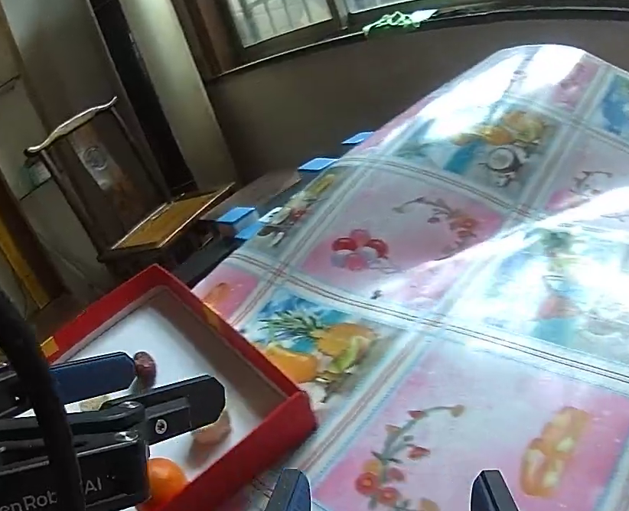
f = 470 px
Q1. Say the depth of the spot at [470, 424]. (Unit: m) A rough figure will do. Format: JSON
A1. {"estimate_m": 0.22}

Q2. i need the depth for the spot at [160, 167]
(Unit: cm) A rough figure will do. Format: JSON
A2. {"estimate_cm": 193}

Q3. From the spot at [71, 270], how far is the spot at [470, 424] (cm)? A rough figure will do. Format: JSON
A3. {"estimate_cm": 208}

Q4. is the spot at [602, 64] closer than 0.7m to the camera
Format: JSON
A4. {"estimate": true}

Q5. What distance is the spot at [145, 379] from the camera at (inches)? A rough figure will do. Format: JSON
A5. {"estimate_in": 13}

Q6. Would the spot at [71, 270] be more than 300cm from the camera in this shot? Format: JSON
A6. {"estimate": false}

